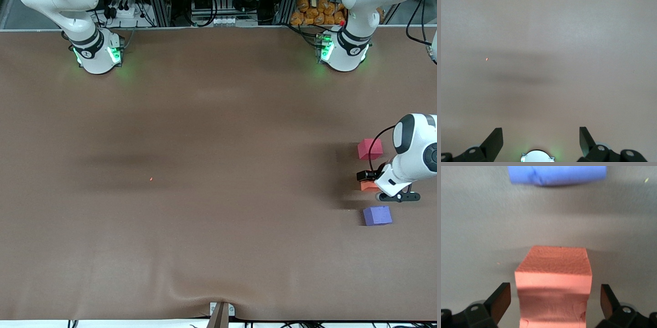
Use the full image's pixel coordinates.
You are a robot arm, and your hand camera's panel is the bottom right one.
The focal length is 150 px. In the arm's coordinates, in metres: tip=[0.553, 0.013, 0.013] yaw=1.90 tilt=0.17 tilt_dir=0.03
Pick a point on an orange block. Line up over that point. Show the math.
Orange block: at (552, 288)
Where the gripper would land: (555, 292)
Error right in the image ~ 0.003 m
Error up in the image ~ 0.032 m
Image right, in the arm's axes = (cos(yaw), sin(yaw)) = (cos(1.90), sin(1.90)) = (-0.323, 0.946)
Image up, in the arm's axes = (-sin(yaw), cos(yaw)) = (-0.946, -0.323)
Move = error right * image right + error up * image up = 0.003 * (-0.323, 0.946) + 0.032 * (-0.946, -0.323) = (-0.031, -0.007) m
New position = tip + move = (0.553, 0.013) + (-0.031, -0.007) = (0.522, 0.006) m
Length of the move = sqrt((-0.031)**2 + (-0.007)**2) = 0.032 m
Lined up before moving (within 0.02 m)? 0.032 >= 0.02, so no
